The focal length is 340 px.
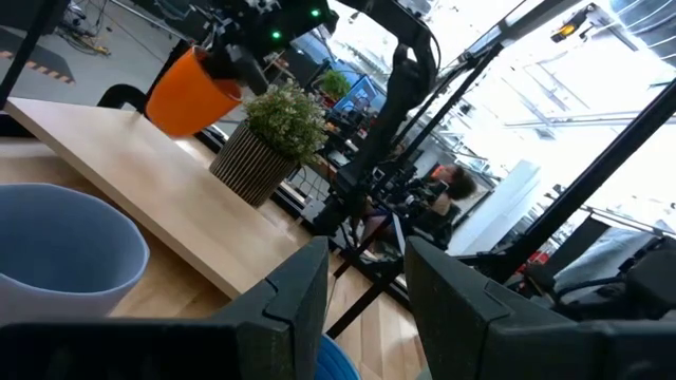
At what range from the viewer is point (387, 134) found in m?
0.680

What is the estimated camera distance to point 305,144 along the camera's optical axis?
0.632 meters

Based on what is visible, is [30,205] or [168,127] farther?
[168,127]

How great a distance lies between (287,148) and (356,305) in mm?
368

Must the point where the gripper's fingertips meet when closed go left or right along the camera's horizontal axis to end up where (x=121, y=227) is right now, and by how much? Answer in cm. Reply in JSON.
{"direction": "left", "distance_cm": 15.4}

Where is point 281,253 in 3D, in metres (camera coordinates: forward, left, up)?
(0.464, 0.080, -0.083)

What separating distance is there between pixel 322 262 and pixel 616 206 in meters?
3.819

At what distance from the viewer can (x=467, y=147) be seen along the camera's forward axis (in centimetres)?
395.1

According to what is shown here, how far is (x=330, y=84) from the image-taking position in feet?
9.093

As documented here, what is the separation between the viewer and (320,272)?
0.082 m

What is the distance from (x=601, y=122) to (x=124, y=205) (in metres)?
4.143

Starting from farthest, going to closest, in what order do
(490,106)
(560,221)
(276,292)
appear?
(490,106), (560,221), (276,292)

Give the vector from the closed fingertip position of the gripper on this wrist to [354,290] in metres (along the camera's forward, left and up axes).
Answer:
(0.537, -0.016, -0.166)

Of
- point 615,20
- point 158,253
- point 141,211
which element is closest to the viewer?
point 141,211

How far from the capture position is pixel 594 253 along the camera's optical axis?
2.037 m

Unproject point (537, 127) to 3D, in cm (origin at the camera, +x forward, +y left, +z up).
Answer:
(371.5, -215.0, 72.0)

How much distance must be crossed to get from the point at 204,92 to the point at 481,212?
3655 millimetres

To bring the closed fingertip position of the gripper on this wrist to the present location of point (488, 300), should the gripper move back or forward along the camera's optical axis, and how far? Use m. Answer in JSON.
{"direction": "back", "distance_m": 0.043}

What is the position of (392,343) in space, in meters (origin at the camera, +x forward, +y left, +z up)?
(0.571, -0.087, -0.252)

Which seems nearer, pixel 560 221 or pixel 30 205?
pixel 30 205

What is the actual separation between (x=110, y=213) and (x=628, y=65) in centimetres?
361.2

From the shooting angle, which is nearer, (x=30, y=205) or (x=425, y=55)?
(x=30, y=205)

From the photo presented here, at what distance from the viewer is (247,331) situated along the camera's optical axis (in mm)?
37

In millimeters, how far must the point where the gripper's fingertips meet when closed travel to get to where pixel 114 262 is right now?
192

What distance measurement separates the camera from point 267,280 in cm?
7.4

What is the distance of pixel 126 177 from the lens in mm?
362

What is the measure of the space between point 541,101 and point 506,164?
765 mm
